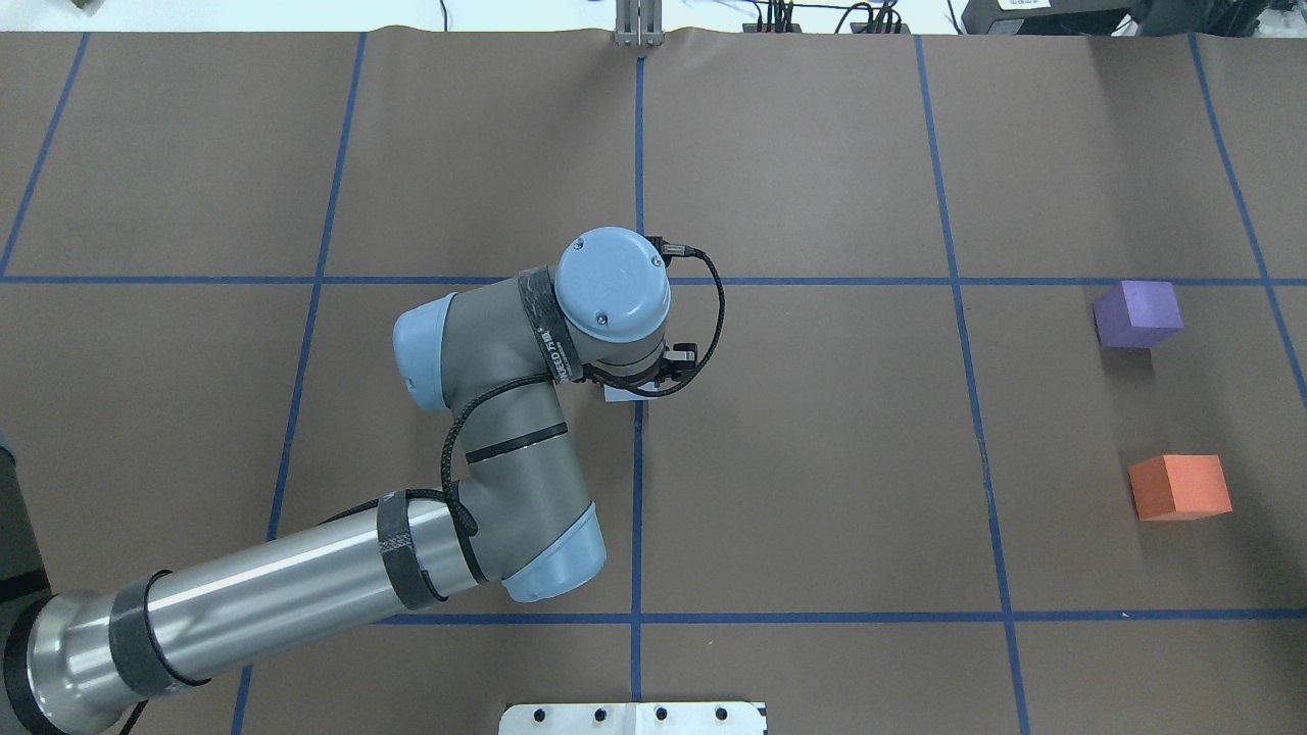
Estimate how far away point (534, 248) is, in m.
0.915
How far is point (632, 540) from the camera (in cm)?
78.7
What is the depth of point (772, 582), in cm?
77.0
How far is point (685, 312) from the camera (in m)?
0.886
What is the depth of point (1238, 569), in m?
0.789
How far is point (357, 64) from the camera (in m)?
1.017
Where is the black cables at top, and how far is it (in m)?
(772, 17), 1.135 m
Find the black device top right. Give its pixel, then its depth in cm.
(981, 17), 115.4 cm
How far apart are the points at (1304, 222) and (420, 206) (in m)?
1.161
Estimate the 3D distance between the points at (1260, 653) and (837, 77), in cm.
85.6
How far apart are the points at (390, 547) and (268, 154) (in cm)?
72.9
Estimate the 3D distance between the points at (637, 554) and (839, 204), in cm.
52.0
